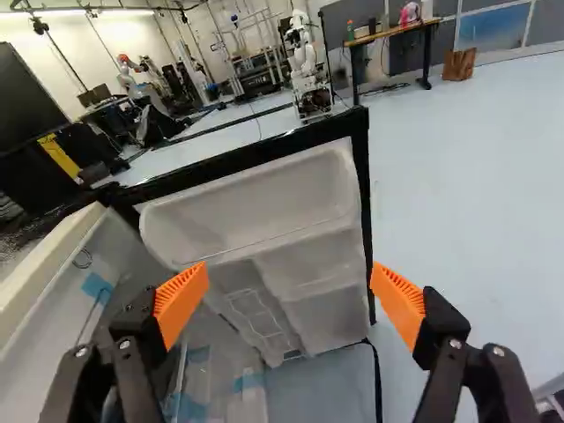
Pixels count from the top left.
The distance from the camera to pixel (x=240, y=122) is 459.3 centimeters.
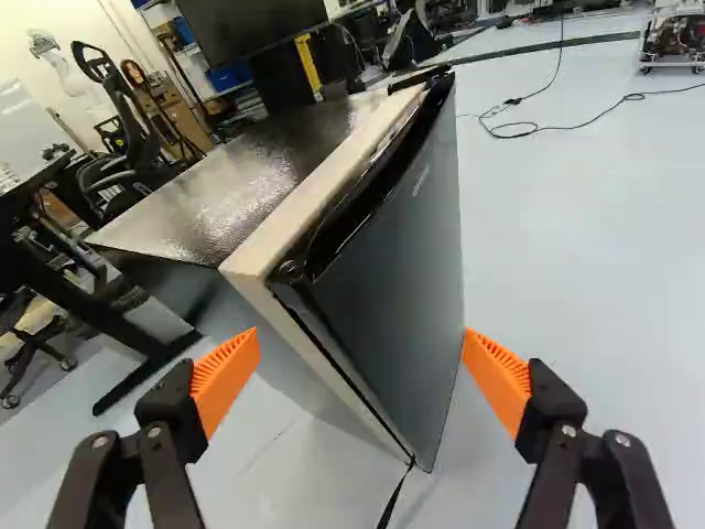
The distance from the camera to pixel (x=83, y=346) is 152.0 centimeters.
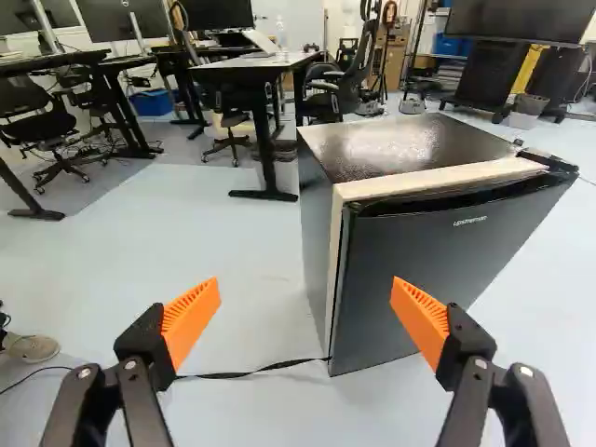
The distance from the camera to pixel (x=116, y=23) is 152.3 centimeters.
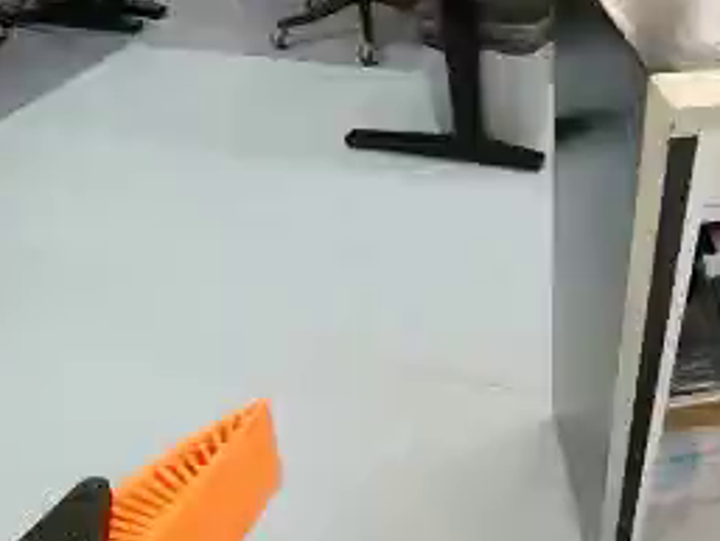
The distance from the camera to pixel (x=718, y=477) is 81.9 centimeters.
